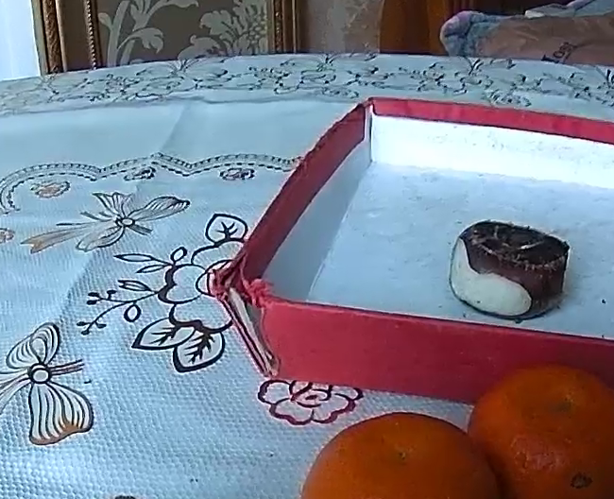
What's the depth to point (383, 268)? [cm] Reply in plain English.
The z-distance from the camera to point (383, 268) is 27.0cm.
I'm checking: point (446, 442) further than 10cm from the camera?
Yes.
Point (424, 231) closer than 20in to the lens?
Yes.
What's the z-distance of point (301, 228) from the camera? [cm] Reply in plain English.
Point (301, 228) appears at a camera distance of 26.6cm.
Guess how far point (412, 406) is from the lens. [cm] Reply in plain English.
In camera coordinates, point (412, 406) has a depth of 20.0cm.
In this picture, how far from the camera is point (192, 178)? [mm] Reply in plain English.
In this image, the depth of point (192, 178) is roughly 365mm.
